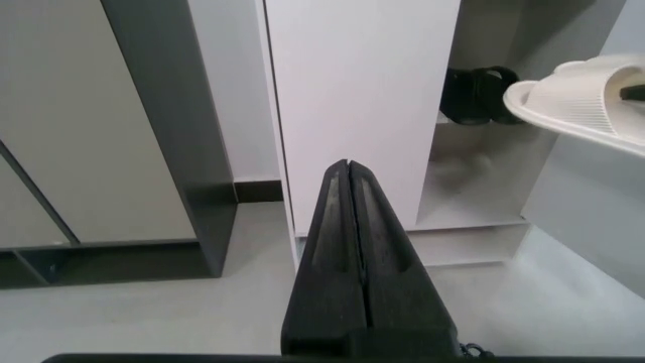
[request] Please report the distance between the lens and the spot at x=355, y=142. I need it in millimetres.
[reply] about 536 millimetres
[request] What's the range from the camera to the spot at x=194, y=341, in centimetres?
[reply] about 66.1 centimetres
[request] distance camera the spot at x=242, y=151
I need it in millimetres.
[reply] about 861 millimetres
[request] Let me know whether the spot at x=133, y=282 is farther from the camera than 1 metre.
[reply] nope
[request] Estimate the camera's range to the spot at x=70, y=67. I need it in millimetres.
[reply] about 445 millimetres
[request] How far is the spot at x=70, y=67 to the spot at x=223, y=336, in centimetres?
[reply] about 52.8 centimetres
